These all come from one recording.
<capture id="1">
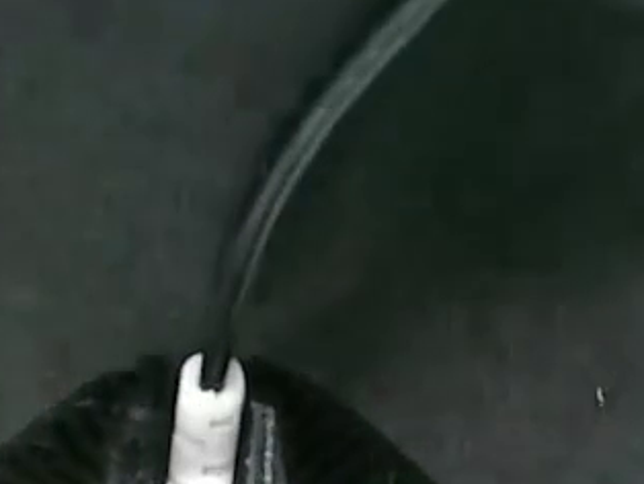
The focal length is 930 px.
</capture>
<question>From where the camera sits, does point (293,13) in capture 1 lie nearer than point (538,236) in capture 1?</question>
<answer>Yes</answer>
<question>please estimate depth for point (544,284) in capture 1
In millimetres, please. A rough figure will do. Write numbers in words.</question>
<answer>One hundred thirty-nine millimetres</answer>
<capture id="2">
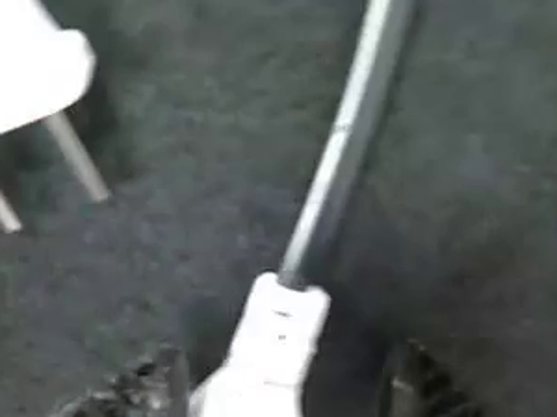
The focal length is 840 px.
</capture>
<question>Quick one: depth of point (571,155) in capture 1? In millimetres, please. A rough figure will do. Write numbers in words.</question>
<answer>One hundred twenty millimetres</answer>
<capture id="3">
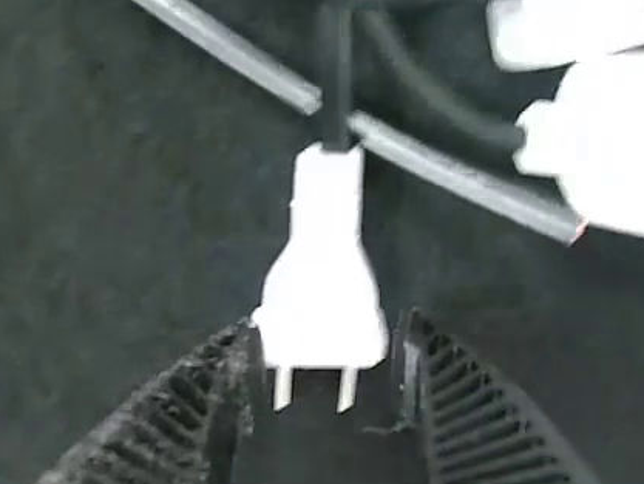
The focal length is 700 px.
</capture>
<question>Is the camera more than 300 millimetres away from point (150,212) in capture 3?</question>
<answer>No</answer>
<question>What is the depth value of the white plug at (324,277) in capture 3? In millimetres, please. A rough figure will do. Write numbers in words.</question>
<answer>One hundred twenty-two millimetres</answer>
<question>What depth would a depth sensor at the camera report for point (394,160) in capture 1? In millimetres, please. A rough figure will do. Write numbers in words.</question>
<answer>One hundred twenty millimetres</answer>
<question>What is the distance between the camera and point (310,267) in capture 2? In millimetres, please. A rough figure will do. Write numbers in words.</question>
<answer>One hundred twenty millimetres</answer>
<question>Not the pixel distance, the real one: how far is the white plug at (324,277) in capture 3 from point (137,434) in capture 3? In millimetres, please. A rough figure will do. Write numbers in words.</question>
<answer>Forty-one millimetres</answer>
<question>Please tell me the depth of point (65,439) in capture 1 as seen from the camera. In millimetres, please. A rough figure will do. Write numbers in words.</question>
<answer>One hundred ten millimetres</answer>
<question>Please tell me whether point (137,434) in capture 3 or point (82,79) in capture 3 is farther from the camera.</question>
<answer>Point (82,79) in capture 3</answer>
